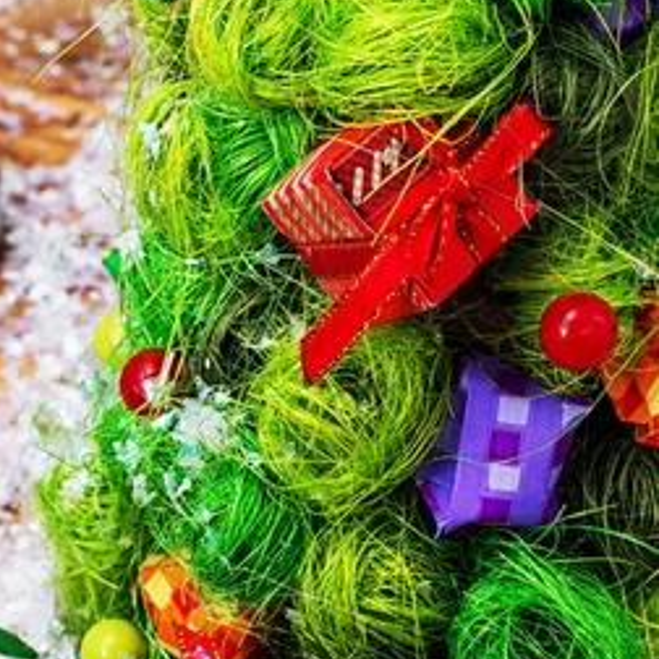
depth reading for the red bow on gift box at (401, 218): 21.4 in
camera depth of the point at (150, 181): 23.1 in
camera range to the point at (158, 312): 23.6 in
